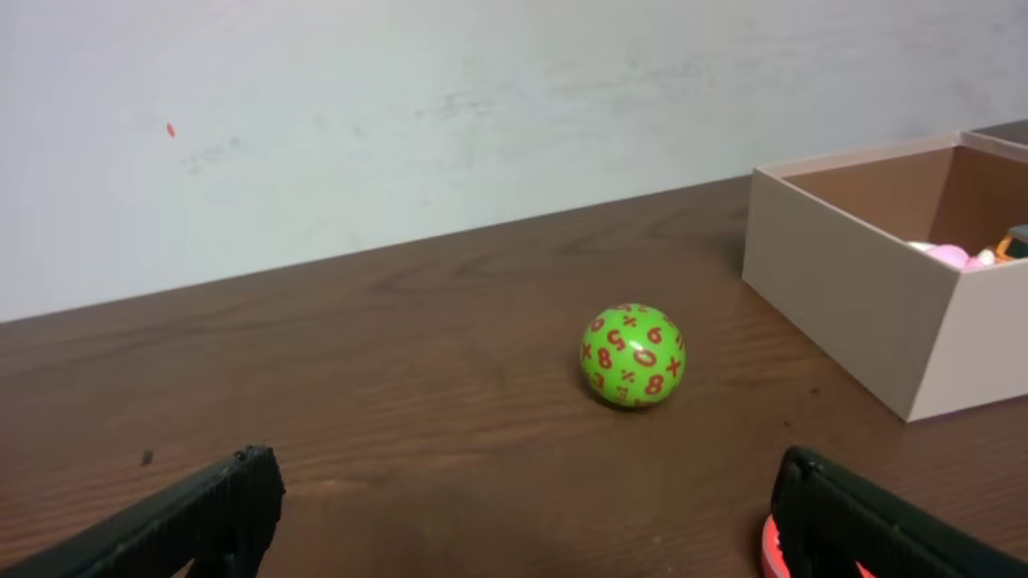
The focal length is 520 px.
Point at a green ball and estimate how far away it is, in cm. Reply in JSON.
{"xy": [633, 344], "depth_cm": 30.9}
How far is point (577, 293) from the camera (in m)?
0.474
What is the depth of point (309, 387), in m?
0.404
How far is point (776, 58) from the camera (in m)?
0.594
